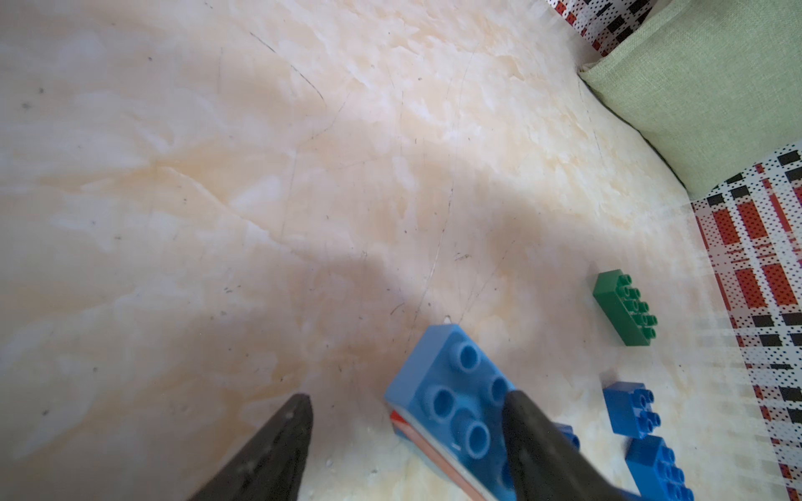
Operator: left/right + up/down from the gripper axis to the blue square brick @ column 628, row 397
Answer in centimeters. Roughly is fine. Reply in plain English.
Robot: The alignment correction needed for the blue square brick @ column 628, row 397 in the gripper's frame is 17 cm to the right and 11 cm down.
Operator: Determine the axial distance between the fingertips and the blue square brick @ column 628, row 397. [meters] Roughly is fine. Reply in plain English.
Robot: The remaining forward travel before the fingers are even with the blue square brick @ column 628, row 397 is 0.08 m.
